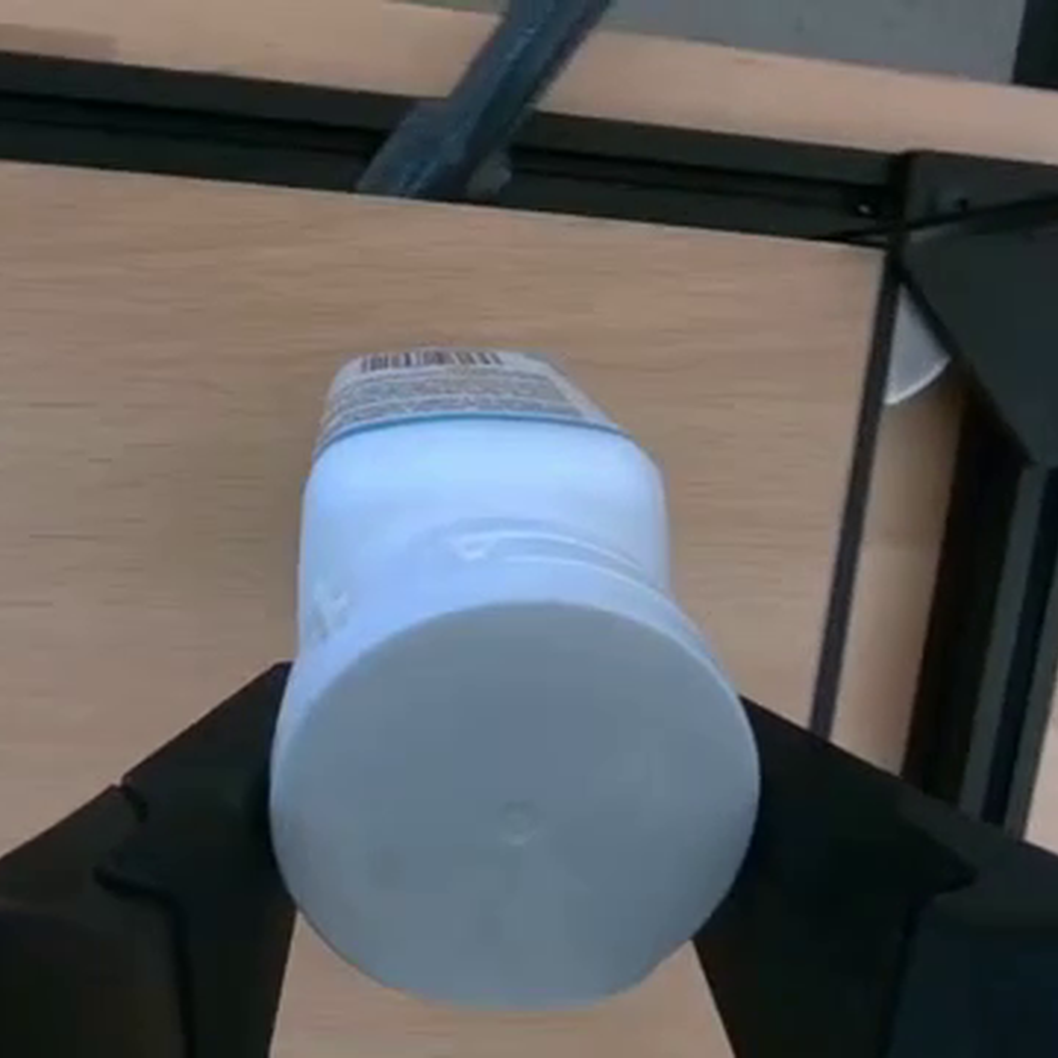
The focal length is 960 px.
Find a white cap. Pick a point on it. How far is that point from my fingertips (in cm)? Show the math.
Where the fingertips would meet: pixel (490, 696), depth: about 10.9 cm
White cap: pixel (512, 794), depth: about 7.6 cm
Ahead = object depth - fingertip depth = 7.6 - 10.9 = -3.3 cm
Right of the fingertips: about -0.1 cm
Down from the fingertips: about 0.2 cm
Straight-line distance = sqrt(ahead^2 + right^2 + down^2) = sqrt((-3.3)^2 + (-0.1)^2 + 0.2^2) = 3.3 cm
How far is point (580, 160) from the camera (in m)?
0.180
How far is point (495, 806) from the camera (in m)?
0.076
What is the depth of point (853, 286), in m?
0.165
